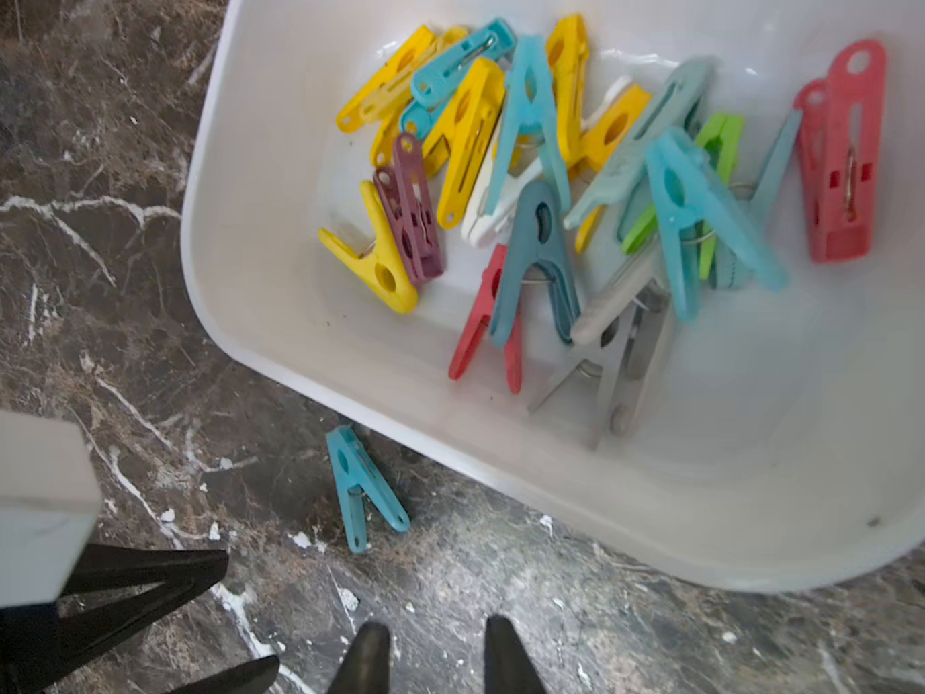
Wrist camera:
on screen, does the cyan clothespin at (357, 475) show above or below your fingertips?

above

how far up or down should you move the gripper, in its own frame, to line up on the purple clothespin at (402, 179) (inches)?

up 3.0

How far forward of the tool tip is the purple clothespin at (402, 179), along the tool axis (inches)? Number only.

5.6

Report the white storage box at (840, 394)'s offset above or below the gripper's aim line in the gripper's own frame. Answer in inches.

up 0.9

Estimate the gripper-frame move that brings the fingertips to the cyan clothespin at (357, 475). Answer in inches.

left 1.5; down 1.6; forward 4.3

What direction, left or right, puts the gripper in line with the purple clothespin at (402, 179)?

left

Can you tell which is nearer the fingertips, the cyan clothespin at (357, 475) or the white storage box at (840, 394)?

cyan clothespin

